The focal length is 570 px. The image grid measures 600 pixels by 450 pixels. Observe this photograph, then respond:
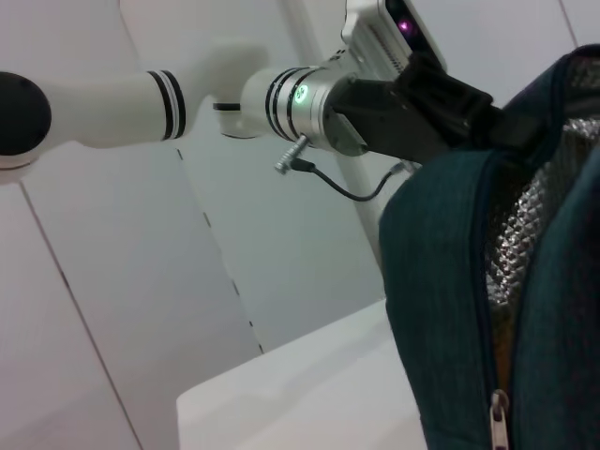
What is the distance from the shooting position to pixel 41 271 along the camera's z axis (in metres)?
1.193

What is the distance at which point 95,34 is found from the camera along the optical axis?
3.666 ft

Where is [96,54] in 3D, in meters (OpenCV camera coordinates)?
(-0.413, -0.337, 1.124)

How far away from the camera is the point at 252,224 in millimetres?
1242

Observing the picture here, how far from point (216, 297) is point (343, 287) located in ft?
0.939

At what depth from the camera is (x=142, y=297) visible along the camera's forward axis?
123.1cm

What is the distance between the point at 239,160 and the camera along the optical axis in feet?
3.992

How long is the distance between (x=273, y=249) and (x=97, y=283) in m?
0.378

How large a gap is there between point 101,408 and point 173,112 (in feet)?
3.157

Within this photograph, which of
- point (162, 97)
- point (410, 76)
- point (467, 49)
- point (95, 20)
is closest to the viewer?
point (410, 76)

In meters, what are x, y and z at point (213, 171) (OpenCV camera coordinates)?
(-0.199, -0.119, 1.215)

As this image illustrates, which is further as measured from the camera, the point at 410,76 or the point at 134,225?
the point at 134,225

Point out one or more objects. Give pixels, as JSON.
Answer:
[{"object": "zipper slider", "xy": [497, 412]}]

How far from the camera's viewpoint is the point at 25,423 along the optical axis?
3.984 ft

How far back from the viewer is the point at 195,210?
1.225 m

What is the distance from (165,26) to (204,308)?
0.592 metres

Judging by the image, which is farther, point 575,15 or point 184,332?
point 184,332

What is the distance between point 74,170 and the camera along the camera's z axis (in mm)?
1182
